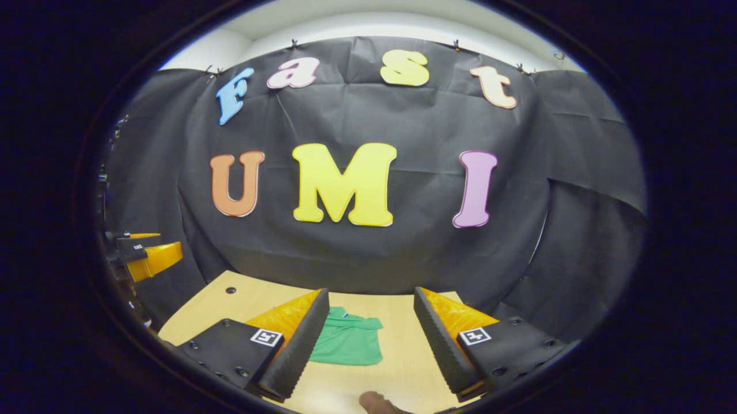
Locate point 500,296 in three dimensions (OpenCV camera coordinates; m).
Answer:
(0.693, 0.508, 0.690)

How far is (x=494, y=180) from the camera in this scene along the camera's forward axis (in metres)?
0.56

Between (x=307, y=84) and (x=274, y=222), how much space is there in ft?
2.12

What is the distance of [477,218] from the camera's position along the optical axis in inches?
23.55

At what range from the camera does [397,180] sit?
592 millimetres

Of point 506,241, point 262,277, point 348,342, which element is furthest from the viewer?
point 262,277

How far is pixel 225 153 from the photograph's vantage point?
57.4 centimetres

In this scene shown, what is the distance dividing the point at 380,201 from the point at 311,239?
0.965 ft

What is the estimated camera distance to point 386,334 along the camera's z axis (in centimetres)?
48.6

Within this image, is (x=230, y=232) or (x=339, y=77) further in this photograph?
(x=230, y=232)

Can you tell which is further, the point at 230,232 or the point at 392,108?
the point at 230,232

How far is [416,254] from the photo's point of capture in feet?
2.14

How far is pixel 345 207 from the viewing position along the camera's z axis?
0.62 meters

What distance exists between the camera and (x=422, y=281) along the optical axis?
0.69 metres

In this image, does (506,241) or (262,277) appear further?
(262,277)

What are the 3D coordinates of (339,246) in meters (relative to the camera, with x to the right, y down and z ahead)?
(-0.105, 0.142, 0.649)

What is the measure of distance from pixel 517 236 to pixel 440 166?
0.50 metres

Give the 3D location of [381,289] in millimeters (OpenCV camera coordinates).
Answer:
(51, 366, 710)

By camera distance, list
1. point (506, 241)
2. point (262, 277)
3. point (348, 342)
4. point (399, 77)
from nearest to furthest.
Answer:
point (348, 342)
point (399, 77)
point (506, 241)
point (262, 277)

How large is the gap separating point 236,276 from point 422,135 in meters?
1.07

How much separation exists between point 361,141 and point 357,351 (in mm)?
762

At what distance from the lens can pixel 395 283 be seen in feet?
2.30

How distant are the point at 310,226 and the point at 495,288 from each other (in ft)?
2.99
